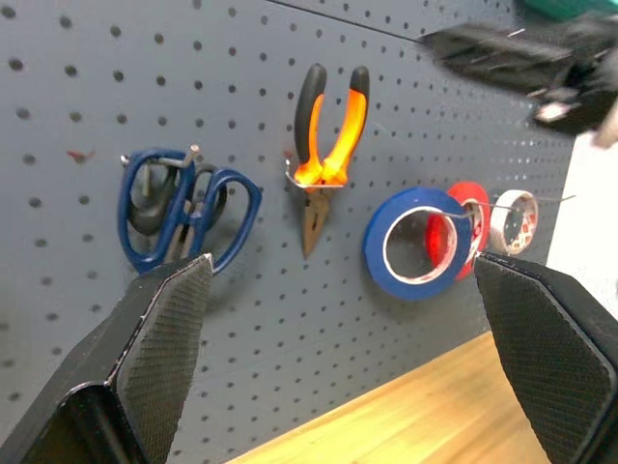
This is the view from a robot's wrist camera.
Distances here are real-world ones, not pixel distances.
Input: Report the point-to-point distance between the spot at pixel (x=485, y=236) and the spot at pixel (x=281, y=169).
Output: 323 mm
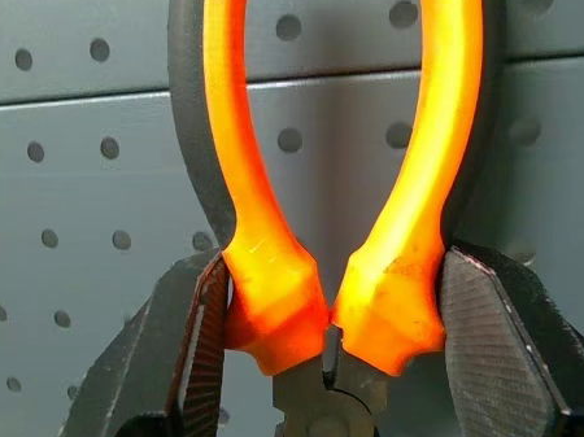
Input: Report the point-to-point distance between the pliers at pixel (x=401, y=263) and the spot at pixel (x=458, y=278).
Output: 10 mm
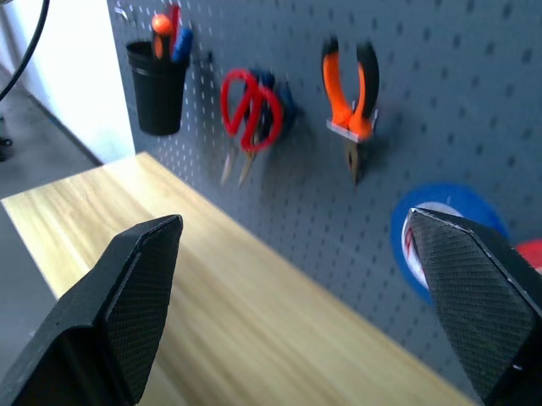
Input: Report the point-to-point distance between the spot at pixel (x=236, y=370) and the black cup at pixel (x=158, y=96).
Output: 369 mm
